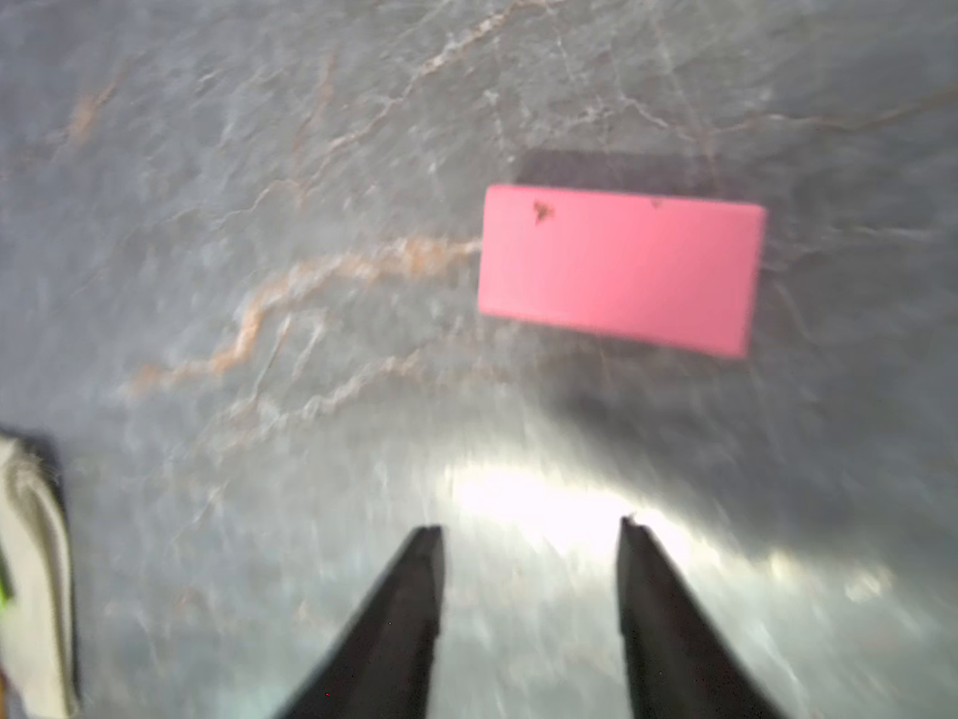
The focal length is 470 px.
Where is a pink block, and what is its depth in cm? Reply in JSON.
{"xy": [640, 267], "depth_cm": 10.0}
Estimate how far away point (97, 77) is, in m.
0.177
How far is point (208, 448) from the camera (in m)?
0.176
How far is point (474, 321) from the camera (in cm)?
13.2
